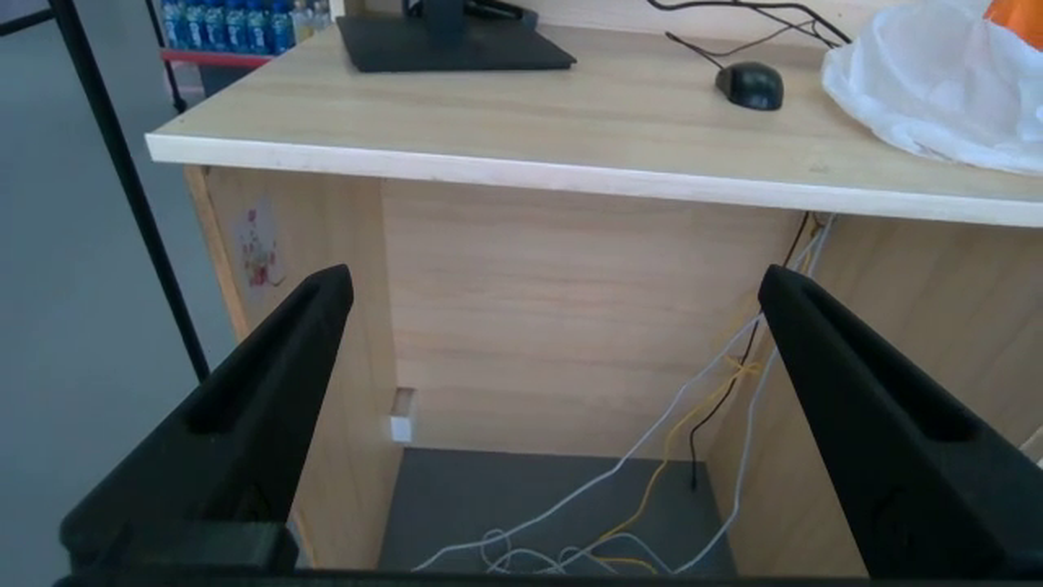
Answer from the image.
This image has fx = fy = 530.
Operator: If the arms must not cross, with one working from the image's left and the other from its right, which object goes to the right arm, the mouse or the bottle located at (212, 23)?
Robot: the mouse
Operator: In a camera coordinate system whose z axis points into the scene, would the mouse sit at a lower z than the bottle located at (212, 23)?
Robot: yes
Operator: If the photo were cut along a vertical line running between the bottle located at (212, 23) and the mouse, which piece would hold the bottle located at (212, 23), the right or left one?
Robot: left
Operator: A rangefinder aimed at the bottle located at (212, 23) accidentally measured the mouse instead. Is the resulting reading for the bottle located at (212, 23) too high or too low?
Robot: too low
